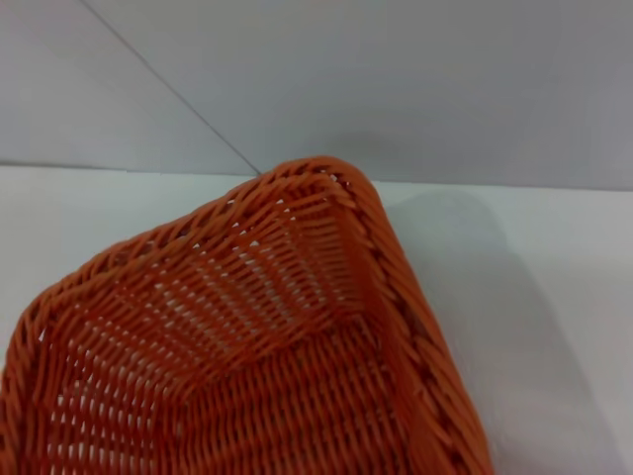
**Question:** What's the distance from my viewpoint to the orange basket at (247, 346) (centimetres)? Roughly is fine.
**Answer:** The camera is 37 centimetres from the orange basket at (247, 346).

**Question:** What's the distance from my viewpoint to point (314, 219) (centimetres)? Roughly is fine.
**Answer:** The camera is 31 centimetres from point (314, 219).

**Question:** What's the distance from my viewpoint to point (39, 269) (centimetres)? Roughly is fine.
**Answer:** The camera is 49 centimetres from point (39, 269).

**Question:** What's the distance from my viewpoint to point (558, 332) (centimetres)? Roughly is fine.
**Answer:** The camera is 31 centimetres from point (558, 332).

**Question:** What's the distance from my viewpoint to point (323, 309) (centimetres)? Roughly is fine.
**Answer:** The camera is 36 centimetres from point (323, 309).

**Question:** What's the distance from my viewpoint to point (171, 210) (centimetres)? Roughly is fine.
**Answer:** The camera is 45 centimetres from point (171, 210).

